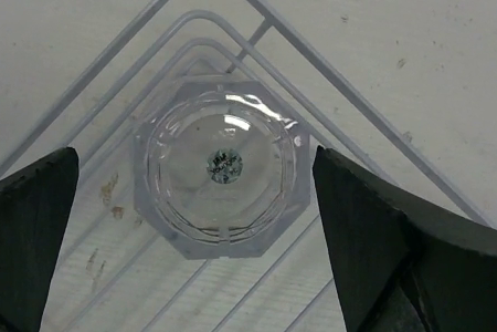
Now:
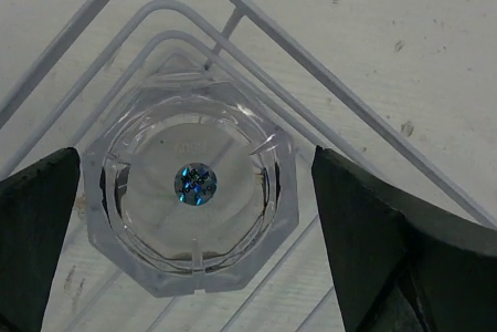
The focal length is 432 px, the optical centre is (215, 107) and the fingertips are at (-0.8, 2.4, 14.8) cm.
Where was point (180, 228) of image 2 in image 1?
[209, 203]
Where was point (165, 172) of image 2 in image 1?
[199, 154]
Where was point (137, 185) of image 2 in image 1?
[176, 164]
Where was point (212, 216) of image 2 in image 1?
[237, 194]
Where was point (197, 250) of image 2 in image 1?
[223, 222]
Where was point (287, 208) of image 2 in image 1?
[300, 193]
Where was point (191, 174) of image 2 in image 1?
[221, 157]
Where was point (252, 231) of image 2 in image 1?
[269, 210]
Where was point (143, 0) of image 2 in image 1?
[182, 10]
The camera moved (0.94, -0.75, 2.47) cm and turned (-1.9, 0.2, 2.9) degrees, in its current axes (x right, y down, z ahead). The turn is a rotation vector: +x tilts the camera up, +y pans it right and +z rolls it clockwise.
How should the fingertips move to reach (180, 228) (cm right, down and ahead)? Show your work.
Match in image 1: (209, 203)
Lens distortion: small
With the camera's turn undone = (209, 203) rotated by (1.9, -0.2, -2.9) degrees = (212, 188)
Parallax in y = 188 - 228 = -40 px
Pixels from centre = 188 - 107 = 81 px
Depth = (focal length × move down - pixels from centre × move ahead) / parallax = (432 × (-0.75) - 81 × 2.47) / (-40) = (-324 - 200.07) / (-40) = -524.07 / (-40) = 13.1 cm
Right of the camera = (x - centre x) × depth / focal length = (180 - 215) × 13.1 / 432 = -1.1 cm
Down from the camera = (y - centre y) × depth / focal length = (228 - 107) × 13.1 / 432 = 3.7 cm
From the fingertips = (right, down, depth) - fingertips = (-1.1, 3.7, 13.1) - (-0.8, 2.4, 14.8) = (-0.3, 1.3, -1.7) cm
Between the fingers? yes
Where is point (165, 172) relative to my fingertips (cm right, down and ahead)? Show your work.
Match in image 1: (199, 154)
Lens distortion: small
With the camera's turn undone = (199, 154) rotated by (1.9, -0.2, -2.9) degrees = (200, 140)
Parallax in x = 200 - 165 = 35 px
Pixels from centre = 200 - 215 = -15 px
Depth = (focal length × move right - pixels from centre × move ahead) / parallax = (432 × 0.94 - (-15) × 2.47) / 35 = (406.08 - (-37.05)) / 35 = 443.13 / 35 = 12.7 cm
Right of the camera = (x - centre x) × depth / focal length = (165 - 215) × 12.7 / 432 = -1.5 cm
Down from the camera = (y - centre y) × depth / focal length = (172 - 107) × 12.7 / 432 = 1.9 cm
From the fingertips = (right, down, depth) - fingertips = (-1.5, 1.9, 12.7) - (-0.8, 2.4, 14.8) = (-0.7, -0.5, -2.1) cm
Between the fingers? no
